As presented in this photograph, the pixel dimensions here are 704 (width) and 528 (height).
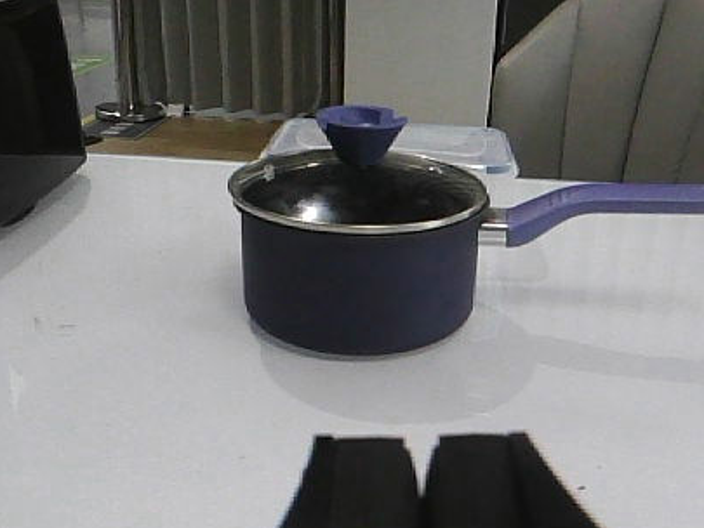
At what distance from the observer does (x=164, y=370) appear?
21.11 inches

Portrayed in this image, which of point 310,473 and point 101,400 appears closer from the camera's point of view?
point 310,473

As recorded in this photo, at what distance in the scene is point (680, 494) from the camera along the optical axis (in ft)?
1.31

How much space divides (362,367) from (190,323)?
0.14 meters

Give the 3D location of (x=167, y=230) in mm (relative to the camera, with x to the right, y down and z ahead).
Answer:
(-163, -30, 773)

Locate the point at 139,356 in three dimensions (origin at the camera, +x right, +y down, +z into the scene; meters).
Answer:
(-0.134, 0.059, 0.554)

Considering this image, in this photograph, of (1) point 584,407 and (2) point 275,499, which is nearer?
(2) point 275,499

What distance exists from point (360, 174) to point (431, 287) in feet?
0.30

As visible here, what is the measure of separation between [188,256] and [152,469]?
0.954ft

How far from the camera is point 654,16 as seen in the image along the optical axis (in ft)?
4.89

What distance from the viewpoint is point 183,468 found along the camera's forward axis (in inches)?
17.37

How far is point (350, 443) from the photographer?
106 mm

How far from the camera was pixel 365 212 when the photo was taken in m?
0.52

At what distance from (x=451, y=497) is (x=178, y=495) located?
346mm

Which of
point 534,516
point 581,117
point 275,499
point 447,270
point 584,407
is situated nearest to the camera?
point 534,516

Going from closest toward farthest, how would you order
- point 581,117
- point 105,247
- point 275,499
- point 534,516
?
point 534,516, point 275,499, point 105,247, point 581,117

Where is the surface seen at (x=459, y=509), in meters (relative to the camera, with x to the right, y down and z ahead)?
(0.012, 0.028, 0.096)

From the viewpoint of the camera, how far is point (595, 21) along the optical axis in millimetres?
1503

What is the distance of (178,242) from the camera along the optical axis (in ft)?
2.42

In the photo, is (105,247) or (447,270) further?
(105,247)

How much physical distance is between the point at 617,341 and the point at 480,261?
0.16m

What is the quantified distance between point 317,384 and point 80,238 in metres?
0.34

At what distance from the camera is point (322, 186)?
0.55m
